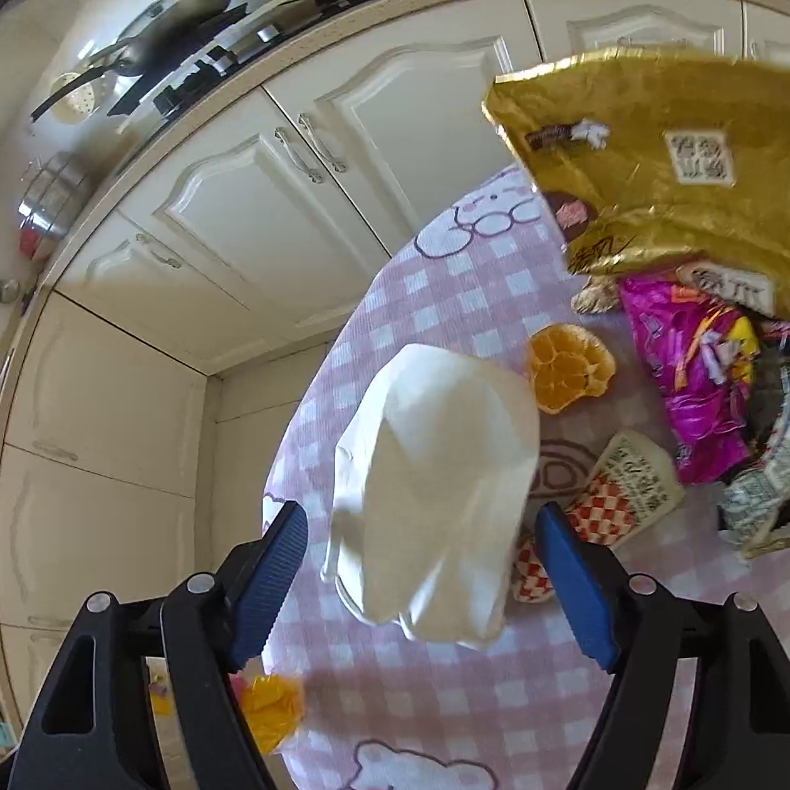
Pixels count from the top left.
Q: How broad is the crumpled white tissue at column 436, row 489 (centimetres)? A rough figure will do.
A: Approx. 6 centimetres
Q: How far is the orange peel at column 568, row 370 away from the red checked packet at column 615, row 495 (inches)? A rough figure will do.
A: Approx. 2 inches
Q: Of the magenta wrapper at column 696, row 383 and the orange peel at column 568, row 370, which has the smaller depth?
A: The magenta wrapper
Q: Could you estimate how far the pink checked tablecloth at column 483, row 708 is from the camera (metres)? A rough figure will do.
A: Approx. 0.12 metres
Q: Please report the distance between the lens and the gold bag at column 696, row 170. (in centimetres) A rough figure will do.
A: Approx. 7 centimetres
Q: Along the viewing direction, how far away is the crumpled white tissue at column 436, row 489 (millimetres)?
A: Approx. 112 millimetres
